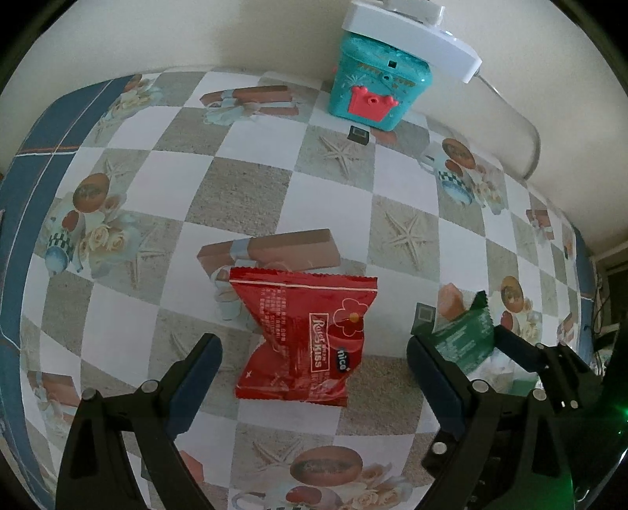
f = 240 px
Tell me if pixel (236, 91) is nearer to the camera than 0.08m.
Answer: No
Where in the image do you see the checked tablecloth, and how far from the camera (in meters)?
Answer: (251, 188), 0.168m
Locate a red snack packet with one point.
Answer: (302, 337)
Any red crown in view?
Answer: Yes
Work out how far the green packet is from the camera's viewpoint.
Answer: 0.141m
